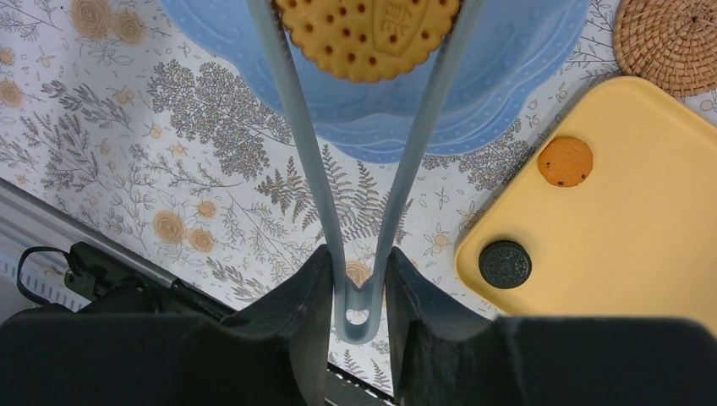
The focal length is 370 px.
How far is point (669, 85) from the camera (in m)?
0.28
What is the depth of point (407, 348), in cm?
7.6
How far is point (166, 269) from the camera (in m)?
0.42
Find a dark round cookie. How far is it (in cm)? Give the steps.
Location: (504, 261)
Edge pixels: (478, 264), (531, 264)
Size in pixels = 531 − 478 = 53 px
Physical size ≈ 4.6 cm
Distance from the camera = focal length × physical size / size in pixels = 370 × 4.6 / 53 = 32.1 cm
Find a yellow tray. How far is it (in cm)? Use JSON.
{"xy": [615, 234], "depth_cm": 31.9}
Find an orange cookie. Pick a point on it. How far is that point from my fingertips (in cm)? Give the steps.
Where the fingertips would meet: pixel (360, 252), depth ≈ 14.9 cm
Orange cookie: pixel (566, 156), depth ≈ 30.3 cm
Ahead = object depth − fingertip depth = 30.3 − 14.9 = 15.4 cm
Right of the fingertips ≈ 17.1 cm
Down from the fingertips ≈ -6.1 cm
Total distance = √(ahead² + right² + down²) = √(15.4² + 17.1² + (-6.1)²) = 23.8 cm
